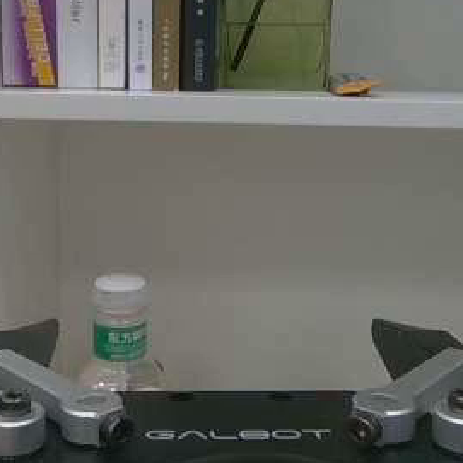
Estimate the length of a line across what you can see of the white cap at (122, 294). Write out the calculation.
Physical size: about 3.9 cm
Edge pixels: (93, 294), (146, 294)
Apparent size = 146 - 93 = 53 px
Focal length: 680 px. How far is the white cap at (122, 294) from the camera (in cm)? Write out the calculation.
Distance from the camera = focal length * physical size / apparent size = 680 * 3.9 / 53 = 50.0 cm
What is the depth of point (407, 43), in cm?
67.0
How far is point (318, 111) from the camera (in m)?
0.45
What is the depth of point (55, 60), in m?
0.51
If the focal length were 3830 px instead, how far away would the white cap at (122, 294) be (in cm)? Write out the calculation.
Distance from the camera = focal length * physical size / apparent size = 3830 * 3.9 / 53 = 281.8 cm
